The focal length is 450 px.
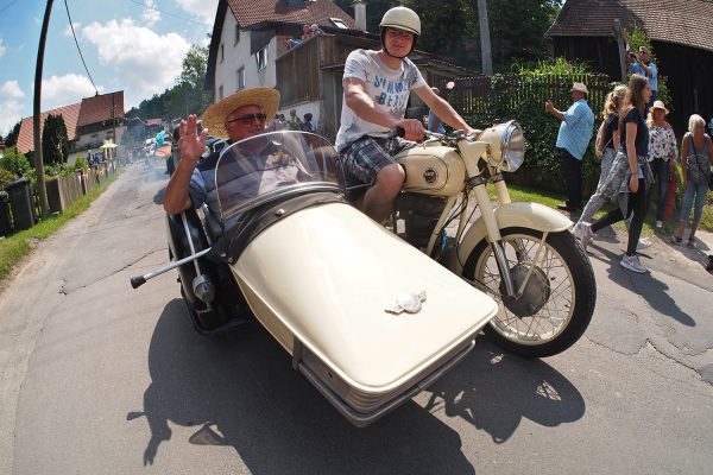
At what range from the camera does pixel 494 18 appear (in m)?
26.2

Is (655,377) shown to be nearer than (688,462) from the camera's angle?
No

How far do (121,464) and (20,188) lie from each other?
899 centimetres

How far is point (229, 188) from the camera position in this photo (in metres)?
2.78

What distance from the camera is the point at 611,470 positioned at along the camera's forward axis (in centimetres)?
212

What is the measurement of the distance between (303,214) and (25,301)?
4058 mm

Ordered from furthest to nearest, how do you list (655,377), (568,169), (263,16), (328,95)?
(263,16), (328,95), (568,169), (655,377)

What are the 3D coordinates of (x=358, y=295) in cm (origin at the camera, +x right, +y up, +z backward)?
(1, -26, -207)

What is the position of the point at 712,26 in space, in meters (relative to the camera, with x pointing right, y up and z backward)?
(13.22, 7.83, -16.77)

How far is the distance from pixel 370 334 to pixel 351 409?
34 cm

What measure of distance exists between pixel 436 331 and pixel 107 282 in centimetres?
435

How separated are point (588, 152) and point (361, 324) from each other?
6861mm

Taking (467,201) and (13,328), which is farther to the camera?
(13,328)

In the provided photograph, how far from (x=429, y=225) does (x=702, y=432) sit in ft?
6.23

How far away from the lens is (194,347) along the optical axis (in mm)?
3348

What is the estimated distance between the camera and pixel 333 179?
303 centimetres

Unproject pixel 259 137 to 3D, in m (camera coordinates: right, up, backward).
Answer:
(-0.63, 0.65, -2.93)

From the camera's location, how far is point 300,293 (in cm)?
212

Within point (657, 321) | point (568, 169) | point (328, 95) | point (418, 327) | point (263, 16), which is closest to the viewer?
point (418, 327)

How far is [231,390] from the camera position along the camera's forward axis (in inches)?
111

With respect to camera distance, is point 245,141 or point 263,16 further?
point 263,16

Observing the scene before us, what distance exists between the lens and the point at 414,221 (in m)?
3.24

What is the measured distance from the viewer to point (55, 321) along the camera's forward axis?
4199mm
